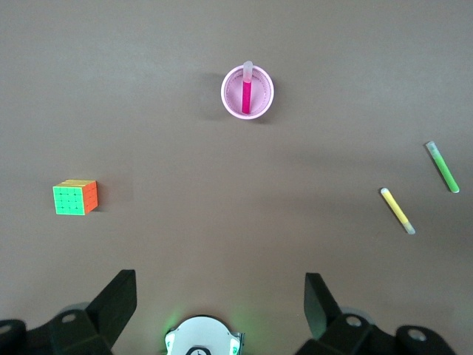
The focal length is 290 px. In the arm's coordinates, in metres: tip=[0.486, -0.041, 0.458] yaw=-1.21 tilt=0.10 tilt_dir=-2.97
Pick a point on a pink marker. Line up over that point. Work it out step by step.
Pink marker: at (248, 66)
Going straight down, the gripper lands at: (237, 169)
Offset right in the picture ≈ 0.025 m
Offset up in the picture ≈ 0.188 m
Picture right, in the arm's axes = (cos(yaw), sin(yaw)) = (cos(-1.21), sin(-1.21)) = (0.353, -0.936)
Picture up, in the arm's axes = (-sin(yaw), cos(yaw)) = (0.936, 0.353)
Move = offset right · picture right + offset up · picture up = 0.025 · (0.353, -0.936) + 0.188 · (0.936, 0.353) = (0.185, 0.043) m
Target = tip + move = (0.486, -0.041) + (0.185, 0.043) = (0.671, 0.002) m
Distance to move = √(0.185² + 0.043²) = 0.190 m
Lined up before moving (within 0.02 m)? 0.190 ≥ 0.02, so no
